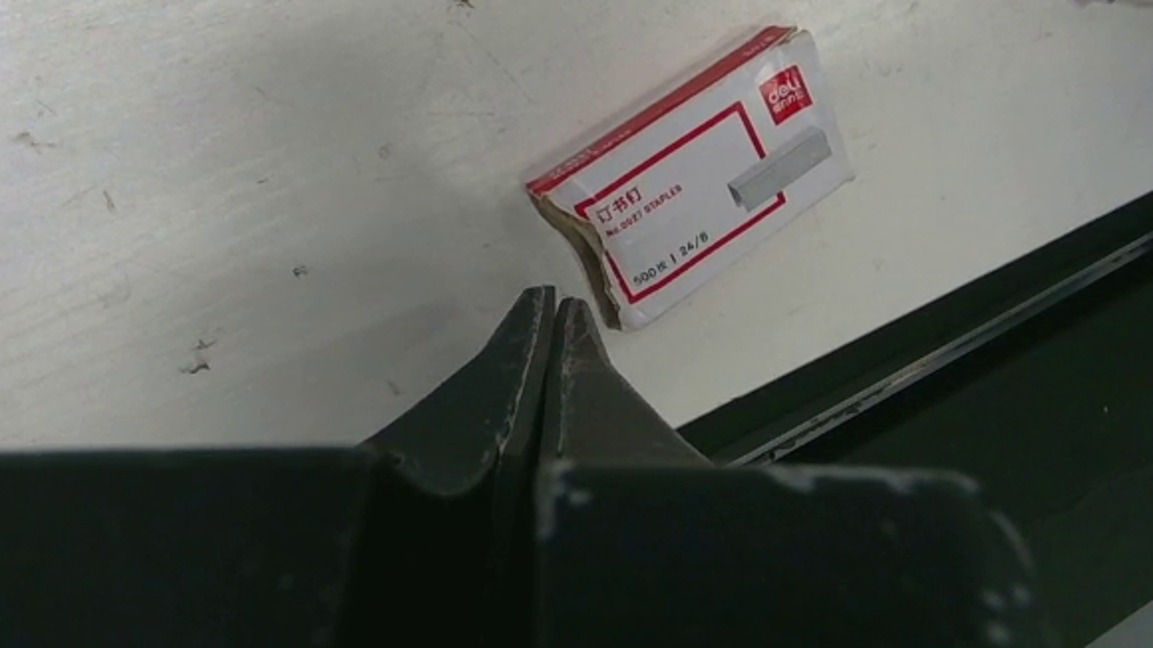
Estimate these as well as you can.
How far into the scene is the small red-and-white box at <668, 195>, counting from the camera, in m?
Roughly 0.165 metres.
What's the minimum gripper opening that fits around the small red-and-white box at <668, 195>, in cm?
Roughly 3.9 centimetres.
